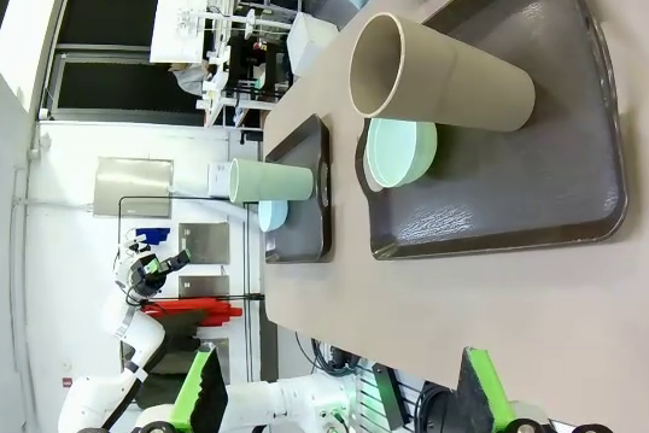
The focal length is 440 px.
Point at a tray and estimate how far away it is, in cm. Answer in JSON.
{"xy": [542, 185], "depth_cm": 36.7}
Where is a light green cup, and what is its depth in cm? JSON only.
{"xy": [255, 181], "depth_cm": 80.8}
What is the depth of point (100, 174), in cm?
351.5
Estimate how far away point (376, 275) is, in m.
0.652
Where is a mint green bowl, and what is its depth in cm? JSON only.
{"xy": [399, 151], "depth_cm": 50.5}
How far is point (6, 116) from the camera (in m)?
2.645
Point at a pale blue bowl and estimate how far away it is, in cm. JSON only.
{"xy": [272, 211], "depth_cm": 95.0}
